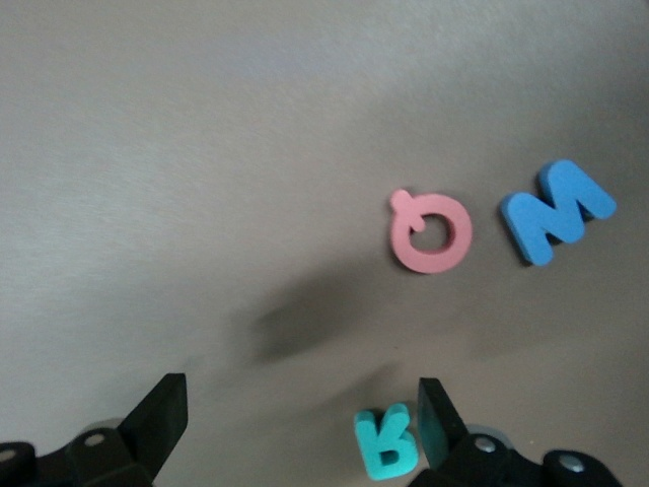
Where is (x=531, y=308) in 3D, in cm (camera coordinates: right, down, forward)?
(9.0, 2.7, 17.1)

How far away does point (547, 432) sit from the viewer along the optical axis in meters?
0.185

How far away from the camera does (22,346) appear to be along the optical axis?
0.181 metres

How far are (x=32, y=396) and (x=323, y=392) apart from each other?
0.140 m

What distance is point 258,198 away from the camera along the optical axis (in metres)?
0.163

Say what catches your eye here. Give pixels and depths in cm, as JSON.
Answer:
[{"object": "teal letter", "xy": [386, 443], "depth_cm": 17.8}]

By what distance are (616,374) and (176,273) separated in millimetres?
203

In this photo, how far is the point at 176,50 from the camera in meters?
0.151

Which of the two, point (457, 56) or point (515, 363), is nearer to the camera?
point (457, 56)

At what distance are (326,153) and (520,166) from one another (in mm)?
79

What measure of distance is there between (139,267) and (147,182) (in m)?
0.038

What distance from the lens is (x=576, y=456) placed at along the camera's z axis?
0.096 metres

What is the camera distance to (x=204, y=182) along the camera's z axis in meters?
0.162

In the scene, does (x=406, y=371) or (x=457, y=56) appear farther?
(x=406, y=371)

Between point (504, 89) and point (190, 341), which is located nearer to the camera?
point (504, 89)

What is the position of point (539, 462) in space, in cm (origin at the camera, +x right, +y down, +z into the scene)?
(9.9, 10.0, 18.2)

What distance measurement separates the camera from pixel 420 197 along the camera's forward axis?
15.4 centimetres

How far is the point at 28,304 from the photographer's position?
176 millimetres
